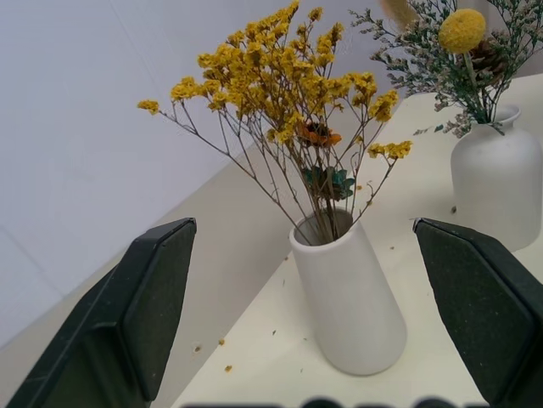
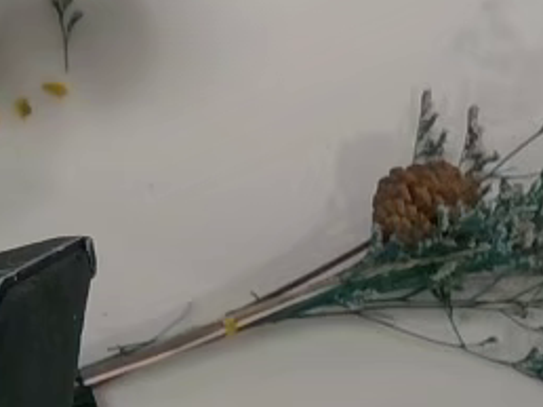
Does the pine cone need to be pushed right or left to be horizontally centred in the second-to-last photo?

left

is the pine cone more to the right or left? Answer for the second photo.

right

